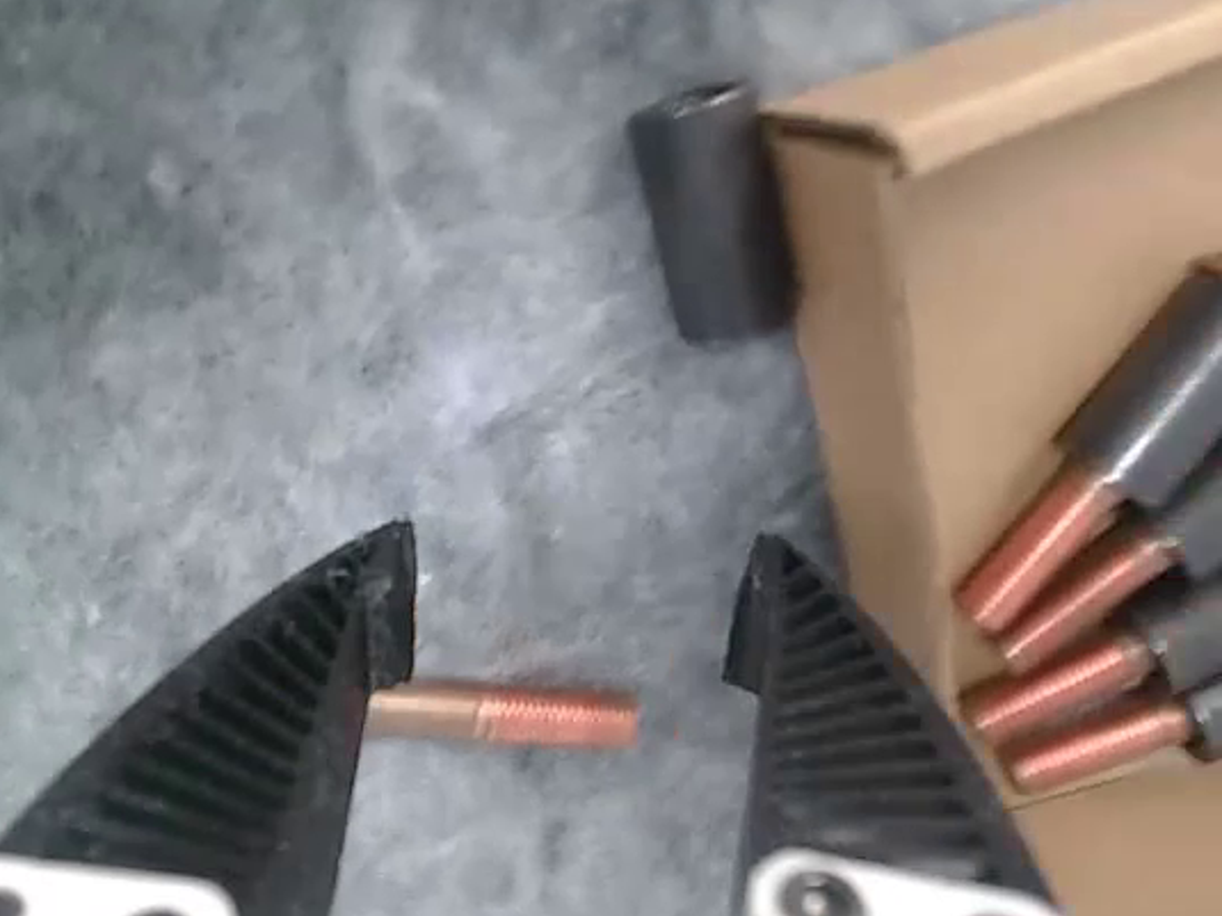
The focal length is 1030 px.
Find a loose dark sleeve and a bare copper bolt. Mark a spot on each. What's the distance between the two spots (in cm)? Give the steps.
Loose dark sleeve: at (716, 209), depth: about 14.8 cm
Bare copper bolt: at (505, 713), depth: about 17.6 cm
Gap across the image: about 8.7 cm
Depth gap = 17.6 - 14.8 = 2.8 cm
Total distance = sqrt(gap across the image^2 + depth gap^2) = sqrt(8.7^2 + 2.8^2) = 9.1 cm
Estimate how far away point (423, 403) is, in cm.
16.3
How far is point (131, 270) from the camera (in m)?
0.151
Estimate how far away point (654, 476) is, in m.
0.172
